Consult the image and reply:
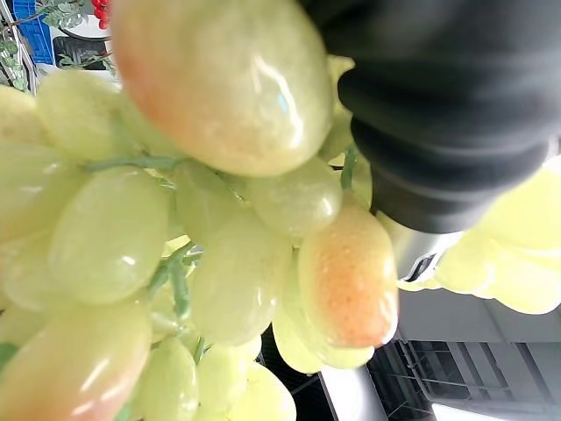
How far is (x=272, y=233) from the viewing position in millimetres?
80

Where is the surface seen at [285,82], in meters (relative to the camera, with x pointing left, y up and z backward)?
(0.000, 0.028, -0.054)

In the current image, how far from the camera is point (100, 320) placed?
77mm

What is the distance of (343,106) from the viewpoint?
0.061 m

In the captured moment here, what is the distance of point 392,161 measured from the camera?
0.198 feet

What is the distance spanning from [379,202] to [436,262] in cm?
3.3

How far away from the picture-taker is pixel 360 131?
63 mm

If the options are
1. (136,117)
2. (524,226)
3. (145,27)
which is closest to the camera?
(145,27)

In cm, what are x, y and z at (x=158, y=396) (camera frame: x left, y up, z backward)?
(4.2, -5.6, -9.1)

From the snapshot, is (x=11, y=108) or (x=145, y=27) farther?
(x=11, y=108)

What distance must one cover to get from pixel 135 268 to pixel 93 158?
0.111 feet

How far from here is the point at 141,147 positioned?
0.254ft

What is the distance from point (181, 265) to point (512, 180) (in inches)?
3.53

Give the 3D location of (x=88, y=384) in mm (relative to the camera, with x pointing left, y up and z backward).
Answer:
(51, -41, -71)

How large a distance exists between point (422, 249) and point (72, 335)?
0.098m

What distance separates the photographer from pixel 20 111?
3.07 inches

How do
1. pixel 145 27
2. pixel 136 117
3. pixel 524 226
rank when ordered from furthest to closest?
pixel 524 226 > pixel 136 117 > pixel 145 27

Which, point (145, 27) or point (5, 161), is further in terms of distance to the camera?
point (5, 161)

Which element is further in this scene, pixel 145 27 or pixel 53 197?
pixel 53 197

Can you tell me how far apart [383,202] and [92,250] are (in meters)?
0.079

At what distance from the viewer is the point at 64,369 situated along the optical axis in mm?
70

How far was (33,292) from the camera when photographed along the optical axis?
76 mm

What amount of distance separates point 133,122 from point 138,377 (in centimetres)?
7.4
